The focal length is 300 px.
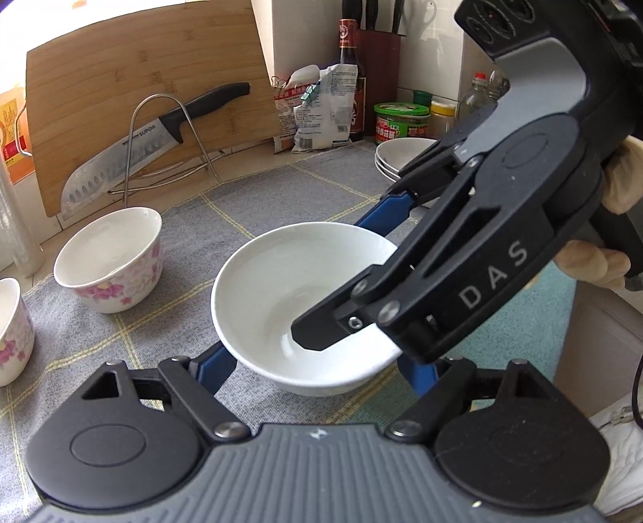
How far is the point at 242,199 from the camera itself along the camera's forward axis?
0.36 meters

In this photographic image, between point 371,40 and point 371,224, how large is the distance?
0.48m

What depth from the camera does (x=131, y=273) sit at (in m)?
0.19

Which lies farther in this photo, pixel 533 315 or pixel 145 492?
pixel 533 315

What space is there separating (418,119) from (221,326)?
48.3cm

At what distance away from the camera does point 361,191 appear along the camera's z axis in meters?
0.37

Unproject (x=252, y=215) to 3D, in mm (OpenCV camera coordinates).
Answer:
(-74, -63, 331)

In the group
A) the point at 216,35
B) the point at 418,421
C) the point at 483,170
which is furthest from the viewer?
the point at 216,35

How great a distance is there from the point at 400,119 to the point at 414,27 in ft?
0.82

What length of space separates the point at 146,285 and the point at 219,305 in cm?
11.3

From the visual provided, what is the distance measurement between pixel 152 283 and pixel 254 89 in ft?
1.02

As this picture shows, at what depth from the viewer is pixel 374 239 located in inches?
6.97

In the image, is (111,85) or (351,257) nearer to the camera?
(351,257)

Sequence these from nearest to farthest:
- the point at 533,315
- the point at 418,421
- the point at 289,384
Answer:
the point at 418,421
the point at 289,384
the point at 533,315

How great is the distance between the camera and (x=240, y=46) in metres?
0.34

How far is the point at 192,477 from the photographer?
43 mm

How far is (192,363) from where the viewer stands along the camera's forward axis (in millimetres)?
104

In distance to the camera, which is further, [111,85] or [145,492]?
[111,85]

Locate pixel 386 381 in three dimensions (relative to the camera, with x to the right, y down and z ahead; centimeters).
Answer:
(4.3, 7.1, 18.1)

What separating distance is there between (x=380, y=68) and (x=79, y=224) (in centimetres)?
59.5

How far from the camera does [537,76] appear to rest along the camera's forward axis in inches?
3.20

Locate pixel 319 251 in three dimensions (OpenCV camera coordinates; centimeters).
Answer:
(0.1, -1.2, 19.2)

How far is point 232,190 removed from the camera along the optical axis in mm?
378
